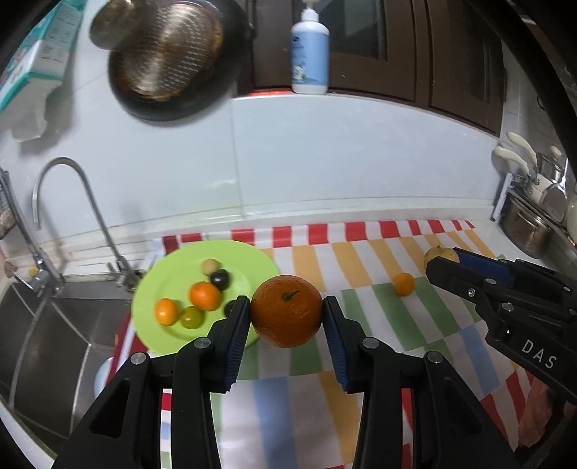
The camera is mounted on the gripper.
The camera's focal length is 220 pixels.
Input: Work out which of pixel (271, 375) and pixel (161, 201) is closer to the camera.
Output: pixel (271, 375)
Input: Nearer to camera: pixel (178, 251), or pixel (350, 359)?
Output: pixel (350, 359)
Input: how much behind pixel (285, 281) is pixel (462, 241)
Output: 26.7 centimeters
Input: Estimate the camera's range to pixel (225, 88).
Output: 24.6 centimeters
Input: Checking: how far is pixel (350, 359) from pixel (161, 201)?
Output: 39.0 centimeters
